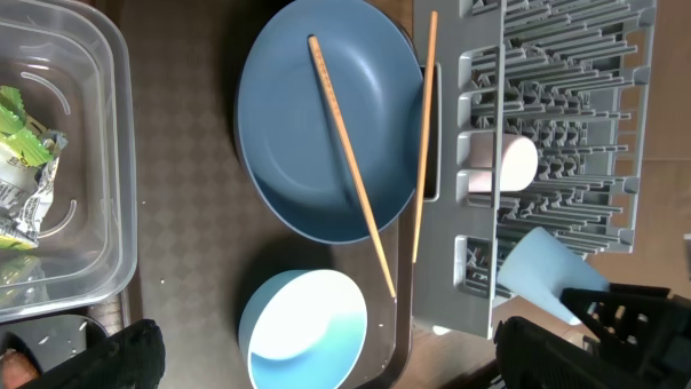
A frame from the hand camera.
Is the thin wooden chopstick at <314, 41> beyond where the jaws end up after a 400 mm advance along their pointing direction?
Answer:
no
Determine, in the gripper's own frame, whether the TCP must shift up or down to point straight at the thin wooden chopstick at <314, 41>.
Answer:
up
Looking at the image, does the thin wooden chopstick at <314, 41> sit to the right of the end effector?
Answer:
no
